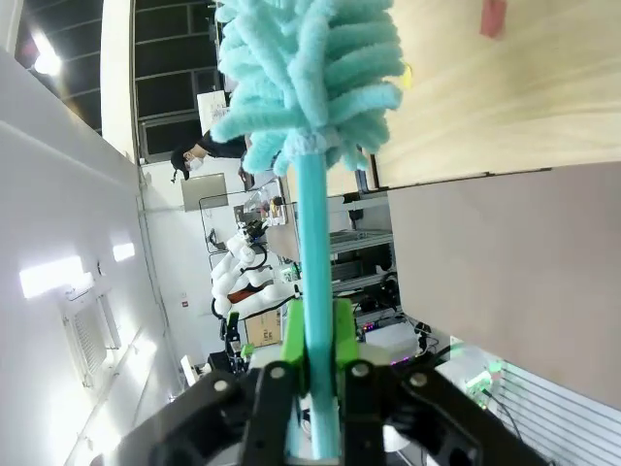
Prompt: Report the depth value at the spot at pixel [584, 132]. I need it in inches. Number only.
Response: 5.7

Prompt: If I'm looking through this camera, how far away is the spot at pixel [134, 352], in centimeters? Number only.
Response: 374.2

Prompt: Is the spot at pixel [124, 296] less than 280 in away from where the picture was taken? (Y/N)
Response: Y

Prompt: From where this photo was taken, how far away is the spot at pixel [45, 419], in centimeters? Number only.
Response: 161.4

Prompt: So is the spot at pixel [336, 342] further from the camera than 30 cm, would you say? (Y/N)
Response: N

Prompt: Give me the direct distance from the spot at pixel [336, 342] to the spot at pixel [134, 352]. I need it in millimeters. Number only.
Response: 4420

